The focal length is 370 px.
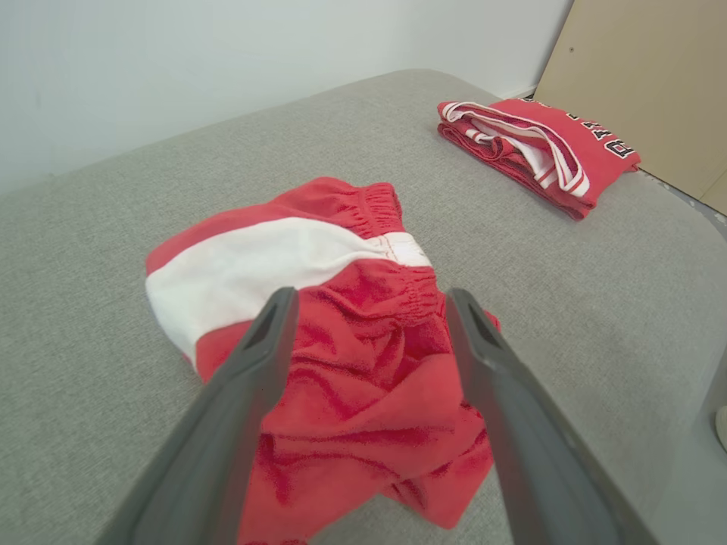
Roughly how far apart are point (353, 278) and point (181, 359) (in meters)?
0.122

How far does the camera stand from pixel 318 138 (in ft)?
1.214

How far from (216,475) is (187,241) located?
0.365 ft

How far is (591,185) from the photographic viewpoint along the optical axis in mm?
320

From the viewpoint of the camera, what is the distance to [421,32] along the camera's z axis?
2.427 feet

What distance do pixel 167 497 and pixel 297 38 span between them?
2.147ft

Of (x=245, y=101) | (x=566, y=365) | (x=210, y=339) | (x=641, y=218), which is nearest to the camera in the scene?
(x=210, y=339)

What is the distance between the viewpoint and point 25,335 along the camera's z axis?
196 millimetres

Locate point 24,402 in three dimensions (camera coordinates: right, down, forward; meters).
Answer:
(-0.171, 0.065, 0.172)

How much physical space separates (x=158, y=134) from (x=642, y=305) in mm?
595

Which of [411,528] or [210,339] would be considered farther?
[411,528]

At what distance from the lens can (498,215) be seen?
322 mm

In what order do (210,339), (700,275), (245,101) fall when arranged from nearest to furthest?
1. (210,339)
2. (700,275)
3. (245,101)

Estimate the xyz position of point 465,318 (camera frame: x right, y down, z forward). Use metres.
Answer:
(0.026, 0.012, 0.094)

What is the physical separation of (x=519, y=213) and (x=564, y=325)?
0.370ft

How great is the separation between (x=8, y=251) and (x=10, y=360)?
0.316 feet

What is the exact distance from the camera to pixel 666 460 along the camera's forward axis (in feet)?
0.717

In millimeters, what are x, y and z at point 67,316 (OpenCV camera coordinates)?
(-174, 25, 207)

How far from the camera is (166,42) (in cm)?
44.9

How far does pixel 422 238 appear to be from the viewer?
28.9cm

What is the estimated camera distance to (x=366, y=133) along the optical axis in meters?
0.386

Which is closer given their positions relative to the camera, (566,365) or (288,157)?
(566,365)

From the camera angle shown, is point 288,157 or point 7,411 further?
point 288,157
